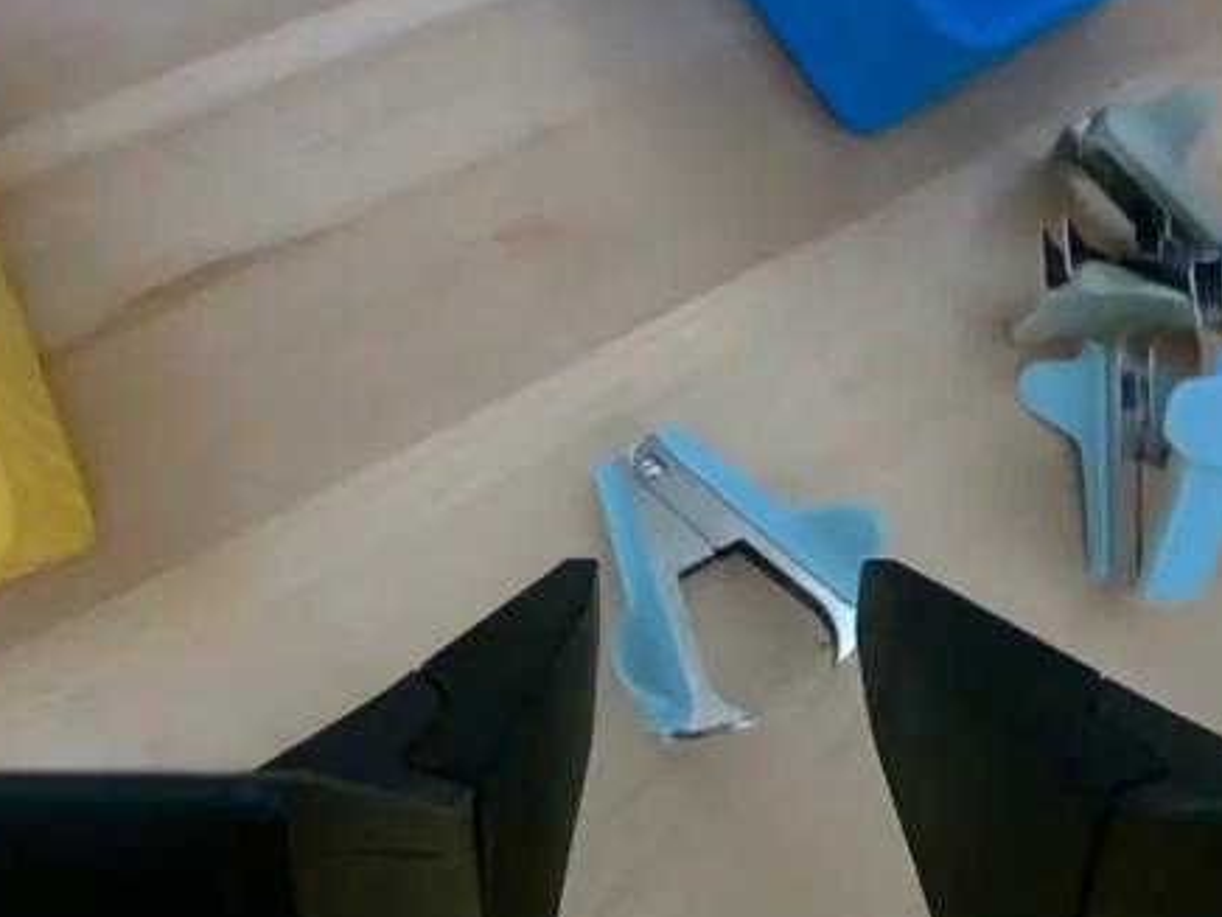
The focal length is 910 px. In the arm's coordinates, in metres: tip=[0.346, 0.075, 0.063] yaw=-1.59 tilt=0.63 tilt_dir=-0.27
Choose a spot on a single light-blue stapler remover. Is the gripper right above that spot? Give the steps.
Single light-blue stapler remover: pixel (665, 545)
Where the gripper would land: (652, 623)
Error right in the image ≈ 0.004 m
Error up in the image ≈ 0.014 m
Image right, in the arm's axes = (cos(yaw), sin(yaw)) = (cos(-1.59), sin(-1.59)) = (-0.019, -1.000)
Image up, in the arm's axes = (-sin(yaw), cos(yaw)) = (1.000, -0.019)
Move = error right * image right + error up * image up = 0.004 * (-0.019, -1.000) + 0.014 * (1.000, -0.019) = (0.014, -0.004) m
New position = tip + move = (0.346, 0.075) + (0.014, -0.004) = (0.360, 0.071) m
Length of the move = sqrt(0.014^2 + (-0.004)^2) = 0.015 m
Lined up (within 0.02 m)? 0.015 < 0.02, so yes
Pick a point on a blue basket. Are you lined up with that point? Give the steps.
Blue basket: pixel (943, 7)
Where the gripper would land: (652, 623)
Error right in the image ≈ 0.040 m
Error up in the image ≈ 0.097 m
Image right, in the arm's axes = (cos(yaw), sin(yaw)) = (cos(-1.59), sin(-1.59)) = (-0.019, -1.000)
Image up, in the arm's axes = (-sin(yaw), cos(yaw)) = (1.000, -0.019)
Move = error right * image right + error up * image up = 0.040 * (-0.019, -1.000) + 0.097 * (1.000, -0.019) = (0.096, -0.042) m
New position = tip + move = (0.346, 0.075) + (0.096, -0.042) = (0.442, 0.033) m
Length of the move = sqrt(0.096^2 + (-0.042)^2) = 0.105 m
Lined up (within 0.02 m)? 0.105 >= 0.02, so no
